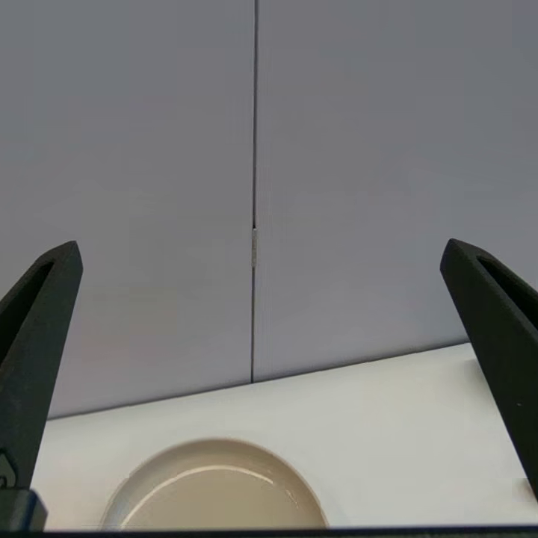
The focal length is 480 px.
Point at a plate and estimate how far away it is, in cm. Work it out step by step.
Pixel: (214, 489)
Endpoints: (121, 484), (305, 483)
Size in pixels = √((305 − 121)² + (484 − 483)²) = 184 px
True size ≈ 18.3 cm
Distance = focal length × true size ÷ size in pixels = 480 × 18.3 ÷ 184 = 47.7 cm
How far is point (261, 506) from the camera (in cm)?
47.9
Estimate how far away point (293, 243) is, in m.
0.484
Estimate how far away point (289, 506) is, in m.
0.475
